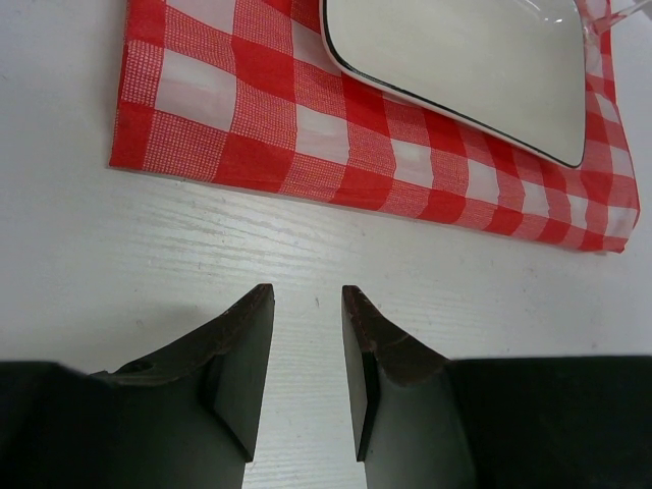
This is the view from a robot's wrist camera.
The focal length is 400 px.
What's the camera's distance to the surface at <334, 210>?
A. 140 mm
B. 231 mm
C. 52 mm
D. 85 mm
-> B.
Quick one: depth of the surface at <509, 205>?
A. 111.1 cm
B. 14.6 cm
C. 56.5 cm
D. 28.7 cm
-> D.
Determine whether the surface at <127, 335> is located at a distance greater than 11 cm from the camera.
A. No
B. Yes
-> B.
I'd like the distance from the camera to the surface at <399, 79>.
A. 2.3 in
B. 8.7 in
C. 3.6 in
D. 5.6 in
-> B.
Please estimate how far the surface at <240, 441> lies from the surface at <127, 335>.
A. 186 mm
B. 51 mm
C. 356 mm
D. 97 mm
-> D.
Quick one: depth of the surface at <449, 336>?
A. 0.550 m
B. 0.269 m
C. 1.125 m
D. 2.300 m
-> B.
